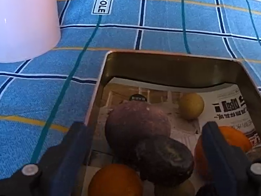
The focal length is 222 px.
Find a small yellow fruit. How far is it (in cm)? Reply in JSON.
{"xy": [190, 106], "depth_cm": 20.7}
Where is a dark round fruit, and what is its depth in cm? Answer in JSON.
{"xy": [166, 159], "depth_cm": 12.2}
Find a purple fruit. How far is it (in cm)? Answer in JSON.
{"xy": [138, 127], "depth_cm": 14.9}
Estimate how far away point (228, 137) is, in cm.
15.3
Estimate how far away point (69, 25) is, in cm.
38.7
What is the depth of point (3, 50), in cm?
27.0
